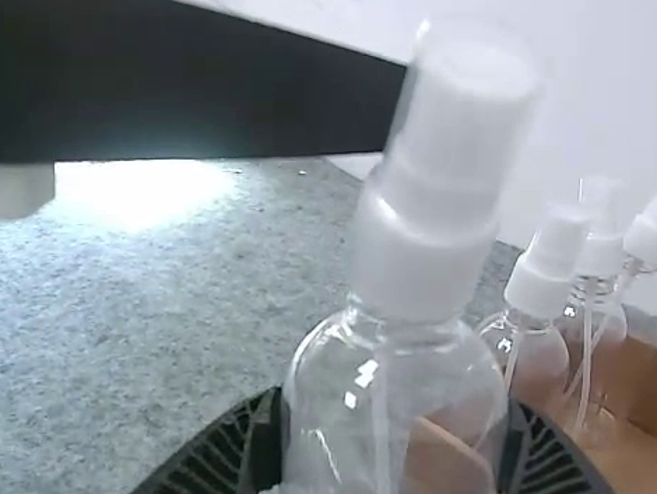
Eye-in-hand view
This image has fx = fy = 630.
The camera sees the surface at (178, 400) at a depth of 337 millimeters.
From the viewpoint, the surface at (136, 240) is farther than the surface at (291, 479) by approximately 381 millimeters.
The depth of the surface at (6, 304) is 405 millimeters.
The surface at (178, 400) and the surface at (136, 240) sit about 197 millimeters from each other.
